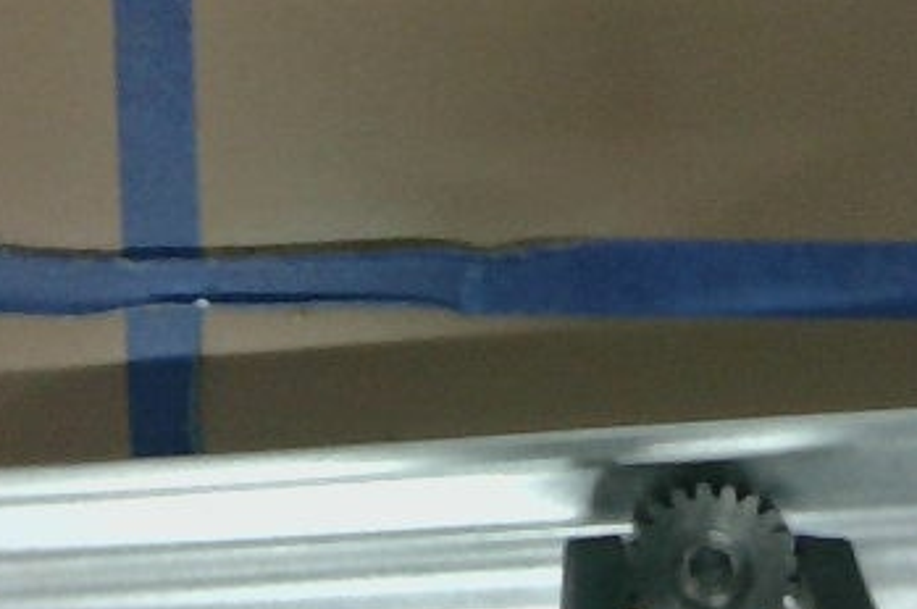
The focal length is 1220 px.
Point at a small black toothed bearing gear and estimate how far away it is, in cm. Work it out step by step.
Pixel: (708, 547)
Opposite edges: (631, 573), (792, 573)
Apparent size = 792 − 631 = 161 px
Physical size ≈ 2.0 cm
Distance = focal length × physical size / apparent size = 1220 × 2.0 / 161 = 15.2 cm
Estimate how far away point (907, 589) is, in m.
0.158
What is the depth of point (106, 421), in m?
0.161
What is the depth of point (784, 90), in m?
0.155
